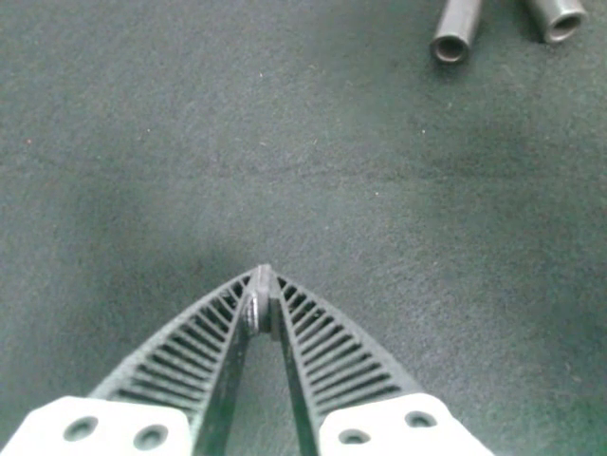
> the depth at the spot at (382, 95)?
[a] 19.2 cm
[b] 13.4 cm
a
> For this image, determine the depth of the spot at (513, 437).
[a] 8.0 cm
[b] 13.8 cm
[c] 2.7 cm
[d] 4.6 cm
b
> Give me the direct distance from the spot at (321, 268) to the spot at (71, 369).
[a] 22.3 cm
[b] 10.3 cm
b
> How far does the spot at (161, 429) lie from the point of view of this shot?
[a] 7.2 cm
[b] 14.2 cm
a
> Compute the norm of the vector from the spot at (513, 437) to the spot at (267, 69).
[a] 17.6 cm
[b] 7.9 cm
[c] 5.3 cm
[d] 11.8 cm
a
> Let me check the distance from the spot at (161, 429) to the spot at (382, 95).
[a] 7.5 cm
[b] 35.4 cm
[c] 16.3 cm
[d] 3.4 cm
c
